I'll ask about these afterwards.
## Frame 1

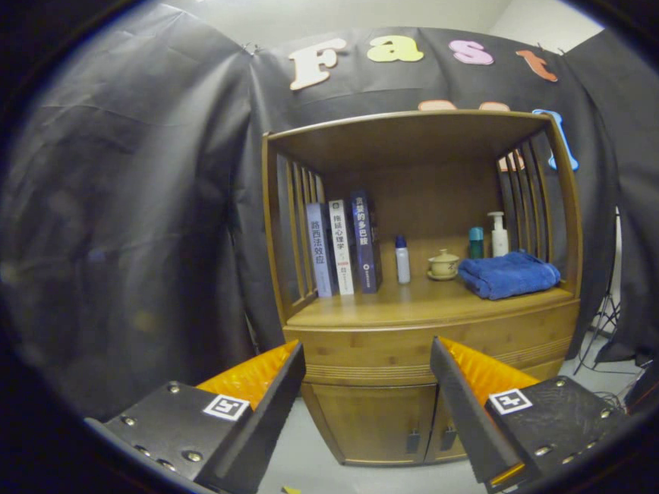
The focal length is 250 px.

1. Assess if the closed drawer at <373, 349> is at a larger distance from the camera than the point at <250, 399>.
Yes
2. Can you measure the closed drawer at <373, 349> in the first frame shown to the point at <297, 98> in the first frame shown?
Roughly 952 millimeters.
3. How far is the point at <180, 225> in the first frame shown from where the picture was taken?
The camera is 597 millimeters from the point at <180, 225> in the first frame shown.
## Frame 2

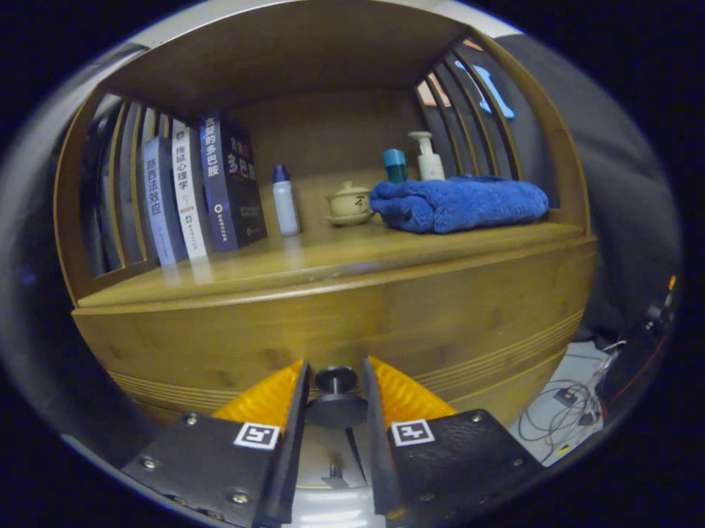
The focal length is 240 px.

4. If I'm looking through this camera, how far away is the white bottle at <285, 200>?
The camera is 373 millimeters from the white bottle at <285, 200>.
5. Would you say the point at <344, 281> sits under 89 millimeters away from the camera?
No
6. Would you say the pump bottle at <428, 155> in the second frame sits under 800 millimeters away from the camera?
Yes
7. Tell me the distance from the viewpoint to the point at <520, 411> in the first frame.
The point at <520, 411> in the first frame sits about 45 millimeters away.
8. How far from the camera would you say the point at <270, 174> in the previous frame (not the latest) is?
428 millimeters or so.
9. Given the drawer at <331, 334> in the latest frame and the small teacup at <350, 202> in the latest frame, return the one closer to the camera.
Should be the drawer.
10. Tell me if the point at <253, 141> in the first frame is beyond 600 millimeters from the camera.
Yes
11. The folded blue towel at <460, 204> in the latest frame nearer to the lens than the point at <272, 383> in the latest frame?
No
